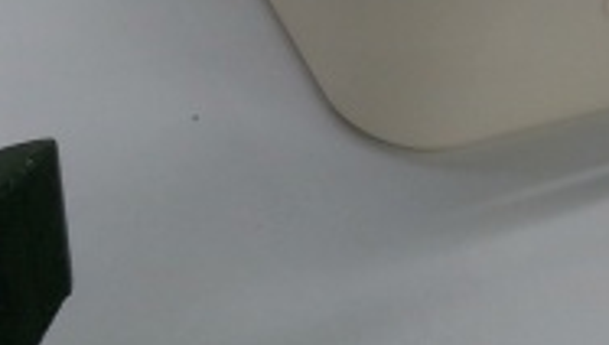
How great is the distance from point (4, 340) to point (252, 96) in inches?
5.92

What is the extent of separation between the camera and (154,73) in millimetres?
225

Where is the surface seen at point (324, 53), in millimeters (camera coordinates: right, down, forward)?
(6, -36, 212)

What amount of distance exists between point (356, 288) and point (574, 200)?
75 millimetres

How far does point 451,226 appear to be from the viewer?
0.199 metres

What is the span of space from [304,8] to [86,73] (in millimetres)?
72

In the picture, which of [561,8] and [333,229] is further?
[333,229]

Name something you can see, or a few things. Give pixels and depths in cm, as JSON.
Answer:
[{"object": "bin", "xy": [519, 11], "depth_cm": 16.9}]

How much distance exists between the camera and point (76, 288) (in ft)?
0.571

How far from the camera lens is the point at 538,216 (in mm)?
205

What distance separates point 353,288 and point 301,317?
1.6cm

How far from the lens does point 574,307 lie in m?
0.186

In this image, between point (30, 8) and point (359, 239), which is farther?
point (30, 8)

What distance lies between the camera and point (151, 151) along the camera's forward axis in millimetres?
205

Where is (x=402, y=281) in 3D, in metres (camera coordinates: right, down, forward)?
(0.025, 0.028, 0.185)

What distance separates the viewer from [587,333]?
181mm

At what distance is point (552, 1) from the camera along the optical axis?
0.557 feet

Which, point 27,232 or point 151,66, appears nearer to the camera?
point 27,232
